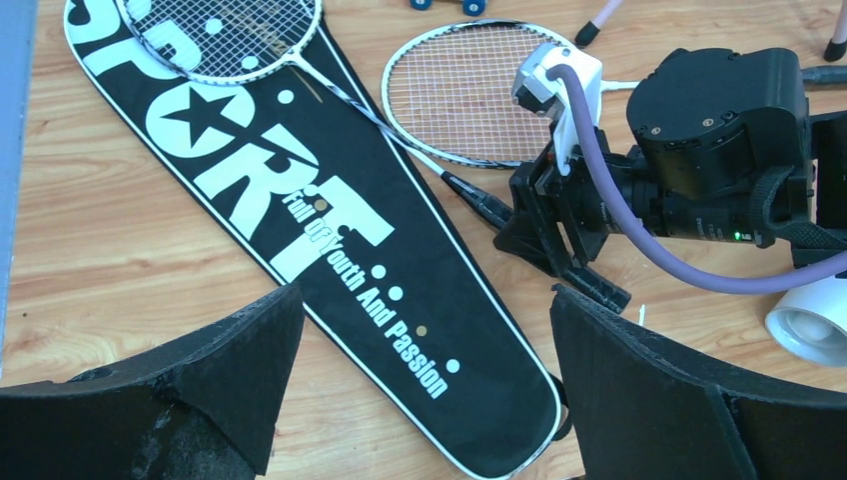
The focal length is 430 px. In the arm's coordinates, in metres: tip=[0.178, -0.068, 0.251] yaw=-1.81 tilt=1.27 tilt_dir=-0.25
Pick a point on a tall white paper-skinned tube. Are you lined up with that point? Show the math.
Tall white paper-skinned tube: pixel (807, 319)
Where the gripper would land, going straight down: (417, 365)
Offset right in the picture ≈ 0.351 m
Offset up in the picture ≈ 0.041 m
Picture right, in the arm's axes = (cos(yaw), sin(yaw)) = (cos(-1.81), sin(-1.81)) = (-0.237, -0.972)
Picture up, in the arm's axes = (-sin(yaw), cos(yaw)) = (0.972, -0.237)
Move = offset right * picture right + offset up * picture up = 0.351 * (-0.237, -0.972) + 0.041 * (0.972, -0.237) = (-0.043, -0.351) m
Goal = tip + move = (0.178, -0.068) + (-0.043, -0.351) = (0.135, -0.419) m
Distance to move = sqrt((-0.043)^2 + (-0.351)^2) = 0.354 m
Lined up (within 0.02 m)? 0.354 >= 0.02, so no
